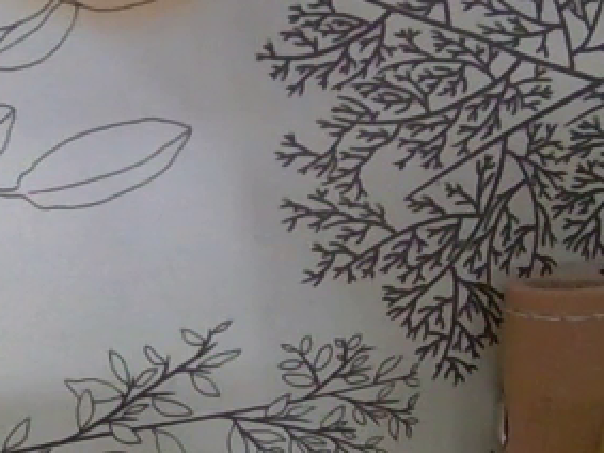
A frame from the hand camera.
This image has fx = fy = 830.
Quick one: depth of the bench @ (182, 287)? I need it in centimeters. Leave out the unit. 9.6
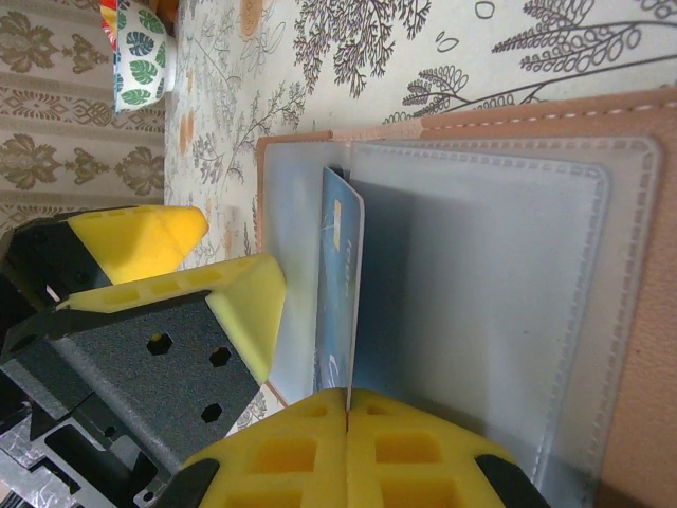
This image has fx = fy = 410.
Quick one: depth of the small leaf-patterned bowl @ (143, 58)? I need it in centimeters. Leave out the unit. 38.5
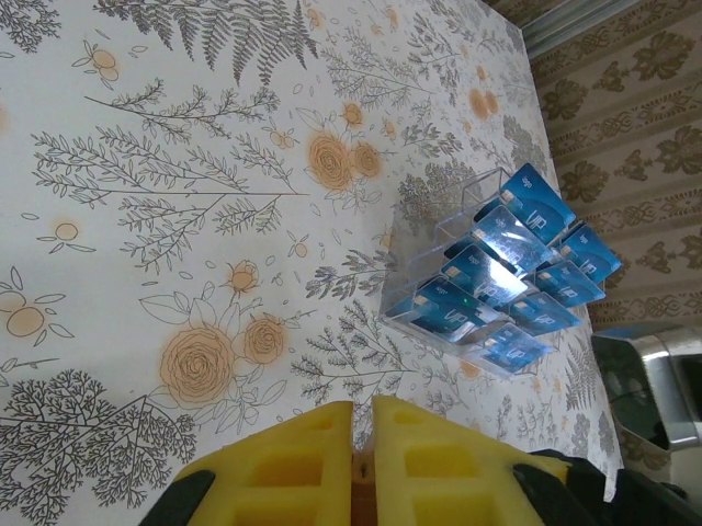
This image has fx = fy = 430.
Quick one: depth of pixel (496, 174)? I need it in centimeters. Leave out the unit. 30.0
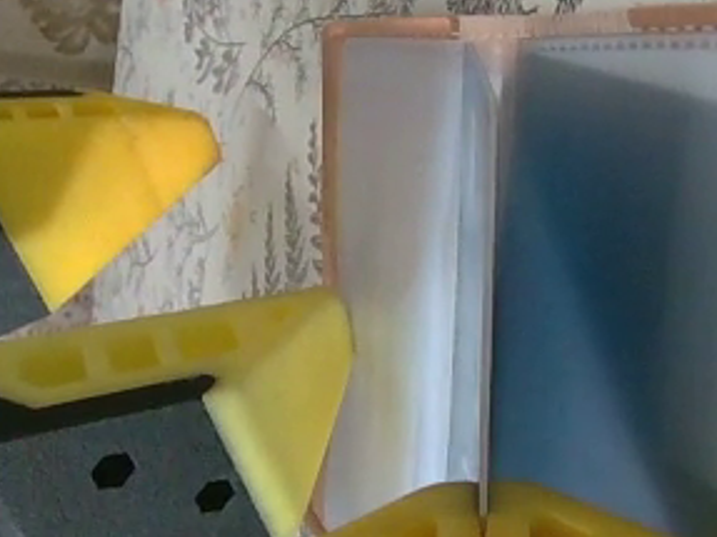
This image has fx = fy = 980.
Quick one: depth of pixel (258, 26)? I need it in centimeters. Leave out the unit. 28.1
